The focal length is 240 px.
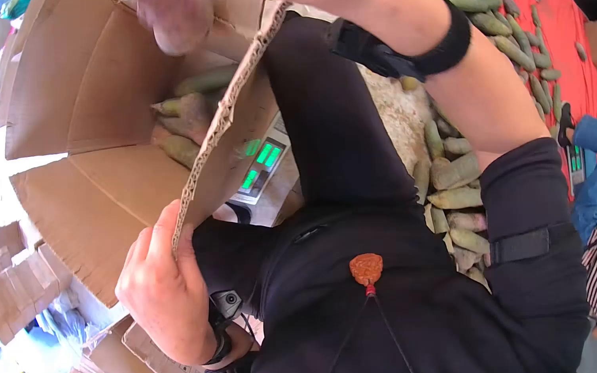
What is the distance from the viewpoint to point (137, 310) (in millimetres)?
140

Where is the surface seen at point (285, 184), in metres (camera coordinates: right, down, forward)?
(-0.038, -0.005, 0.721)

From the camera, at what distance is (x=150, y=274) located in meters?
0.138

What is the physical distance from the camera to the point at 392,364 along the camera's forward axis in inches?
5.05

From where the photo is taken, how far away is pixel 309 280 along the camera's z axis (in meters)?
0.279

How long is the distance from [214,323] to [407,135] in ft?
2.323

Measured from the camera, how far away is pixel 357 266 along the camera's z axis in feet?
0.777

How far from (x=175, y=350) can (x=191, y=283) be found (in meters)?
0.064

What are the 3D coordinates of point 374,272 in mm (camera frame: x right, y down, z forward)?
(76, 86, 225)

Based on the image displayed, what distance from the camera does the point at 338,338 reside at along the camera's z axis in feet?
0.569

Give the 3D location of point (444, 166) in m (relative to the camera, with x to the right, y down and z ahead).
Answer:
(0.422, -0.056, 0.613)

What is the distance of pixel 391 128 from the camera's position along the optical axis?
688 millimetres

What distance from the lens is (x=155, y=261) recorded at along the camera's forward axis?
0.473 feet

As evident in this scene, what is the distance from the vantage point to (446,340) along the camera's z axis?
0.403ft
